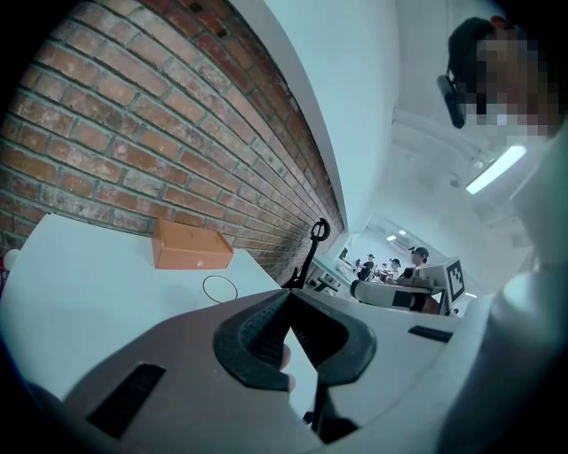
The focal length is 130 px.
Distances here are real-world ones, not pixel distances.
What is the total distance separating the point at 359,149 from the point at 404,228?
2474 mm

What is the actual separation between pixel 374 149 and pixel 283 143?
117.7 centimetres

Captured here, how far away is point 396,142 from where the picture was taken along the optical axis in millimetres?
1676

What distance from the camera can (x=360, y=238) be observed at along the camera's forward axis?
435.8cm

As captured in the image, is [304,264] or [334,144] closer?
[334,144]

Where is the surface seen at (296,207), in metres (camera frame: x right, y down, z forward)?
(0.071, -0.122, 0.904)

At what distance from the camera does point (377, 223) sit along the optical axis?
4094 millimetres

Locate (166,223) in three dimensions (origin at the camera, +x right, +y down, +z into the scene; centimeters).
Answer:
(-37.3, -0.9, 33.5)

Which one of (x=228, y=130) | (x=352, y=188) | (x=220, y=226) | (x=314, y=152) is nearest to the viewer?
(x=228, y=130)

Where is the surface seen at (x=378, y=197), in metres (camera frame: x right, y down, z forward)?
(2.081, -0.647, 2.657)

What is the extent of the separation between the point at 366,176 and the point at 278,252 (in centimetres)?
131.5

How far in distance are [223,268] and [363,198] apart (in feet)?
6.959

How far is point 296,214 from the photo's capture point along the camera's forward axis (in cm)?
94.9

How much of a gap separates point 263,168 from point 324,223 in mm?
627

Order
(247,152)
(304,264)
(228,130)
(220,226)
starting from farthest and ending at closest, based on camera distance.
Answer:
(304,264)
(220,226)
(247,152)
(228,130)

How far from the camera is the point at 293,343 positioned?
313 millimetres

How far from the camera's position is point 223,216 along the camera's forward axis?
0.514 metres

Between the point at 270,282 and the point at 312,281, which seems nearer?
the point at 270,282

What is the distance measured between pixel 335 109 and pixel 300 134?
7.81 inches

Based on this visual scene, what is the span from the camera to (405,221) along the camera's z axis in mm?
2287

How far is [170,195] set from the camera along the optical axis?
32.5 centimetres

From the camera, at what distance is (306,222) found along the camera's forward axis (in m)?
1.142

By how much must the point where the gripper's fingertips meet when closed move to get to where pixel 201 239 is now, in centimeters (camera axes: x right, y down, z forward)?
(-29.2, -0.6, 29.6)

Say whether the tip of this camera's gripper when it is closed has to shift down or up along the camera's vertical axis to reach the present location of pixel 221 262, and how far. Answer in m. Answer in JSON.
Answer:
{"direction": "down", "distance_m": 0.072}

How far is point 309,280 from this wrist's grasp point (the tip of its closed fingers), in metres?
3.038

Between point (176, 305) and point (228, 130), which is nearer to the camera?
point (176, 305)

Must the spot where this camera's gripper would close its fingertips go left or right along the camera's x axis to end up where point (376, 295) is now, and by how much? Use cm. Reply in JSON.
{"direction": "right", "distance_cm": 10.1}
